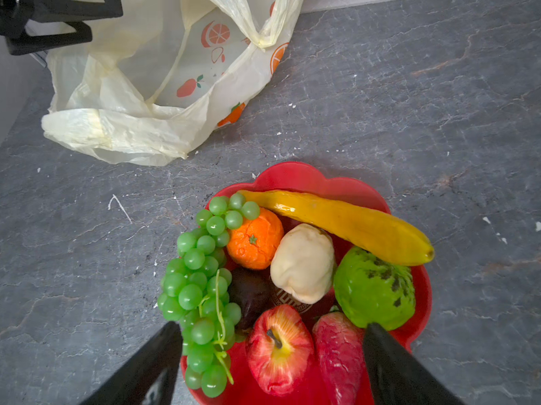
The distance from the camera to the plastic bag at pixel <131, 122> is 11in.
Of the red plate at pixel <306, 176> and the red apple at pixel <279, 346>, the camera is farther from the red plate.
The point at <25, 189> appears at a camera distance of 17in.
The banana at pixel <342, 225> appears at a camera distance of 8in.
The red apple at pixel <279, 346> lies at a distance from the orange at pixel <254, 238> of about 4in.
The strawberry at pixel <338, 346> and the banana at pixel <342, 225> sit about 4in from each other.
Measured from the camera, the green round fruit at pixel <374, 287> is 7in away.
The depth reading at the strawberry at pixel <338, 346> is 8in.
